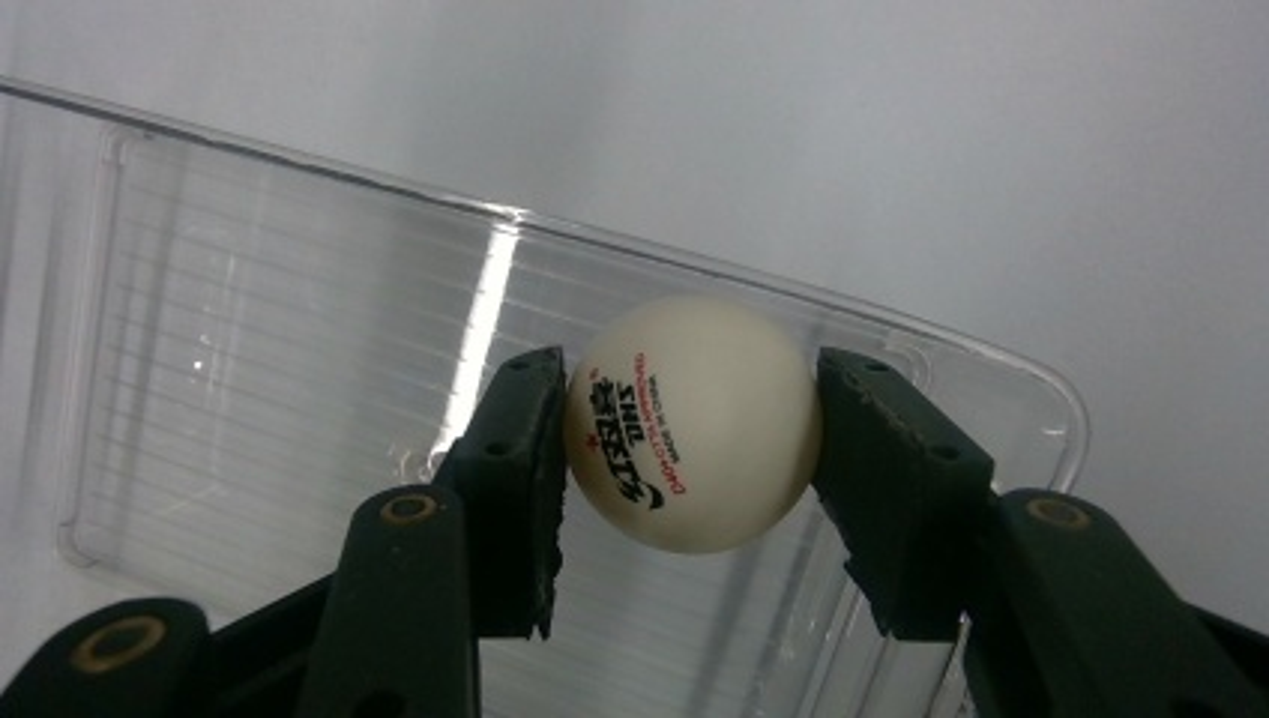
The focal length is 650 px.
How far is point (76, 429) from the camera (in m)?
0.23
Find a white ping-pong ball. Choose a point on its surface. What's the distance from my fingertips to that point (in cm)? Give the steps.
Where the fingertips would meet: pixel (690, 402), depth ≈ 11.4 cm
White ping-pong ball: pixel (689, 420), depth ≈ 7.8 cm
Forward = object depth − fingertip depth = 7.8 − 11.4 = -3.6 cm
Right of the fingertips ≈ -0.3 cm
Down from the fingertips ≈ 0.0 cm
Straight-line distance = √(forward² + right² + down²) = √((-3.6)² + (-0.3)² + 0.0²) = 3.6 cm
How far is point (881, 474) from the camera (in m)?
0.08
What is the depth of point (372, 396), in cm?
20.5
